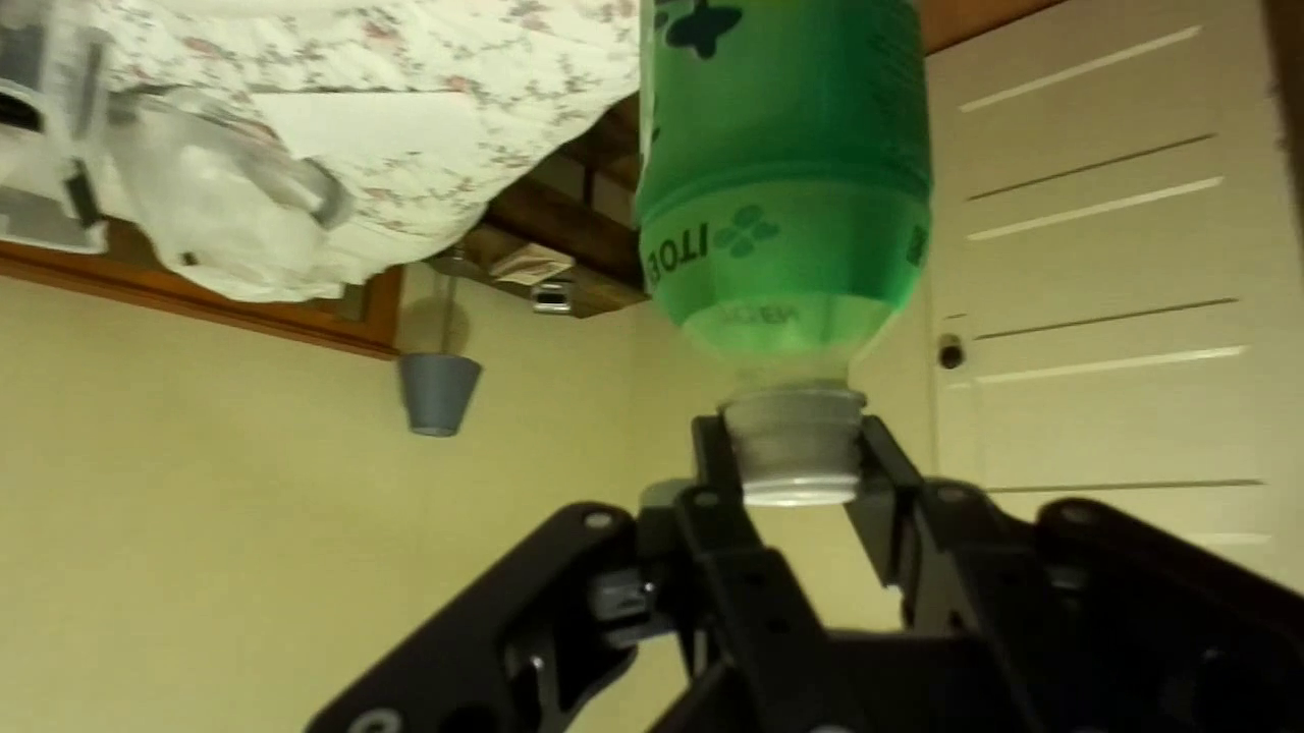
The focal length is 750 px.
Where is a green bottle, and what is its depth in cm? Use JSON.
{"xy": [784, 203], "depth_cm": 13.9}
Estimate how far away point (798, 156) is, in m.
0.14
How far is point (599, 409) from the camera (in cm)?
257.2
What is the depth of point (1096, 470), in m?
1.58
